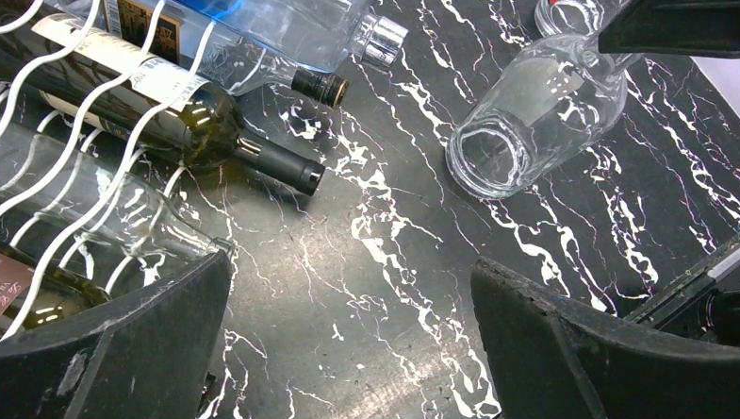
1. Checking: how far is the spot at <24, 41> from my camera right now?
28.8 centimetres.
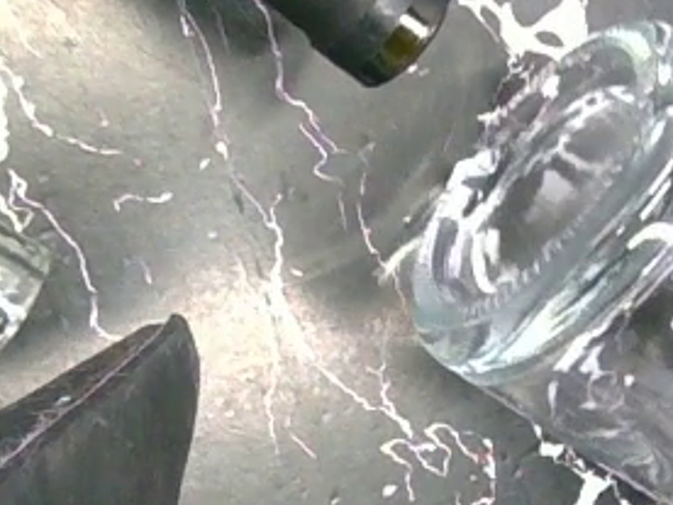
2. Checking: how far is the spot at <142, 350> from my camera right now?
13.4 centimetres.
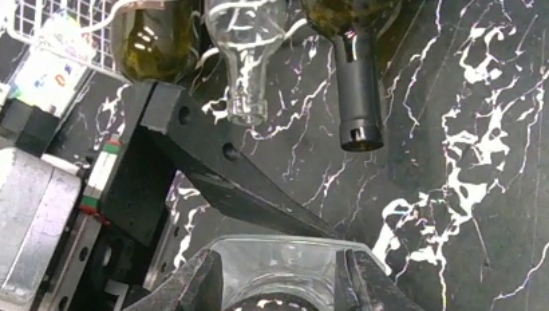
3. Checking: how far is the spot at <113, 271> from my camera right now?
24.6 centimetres.
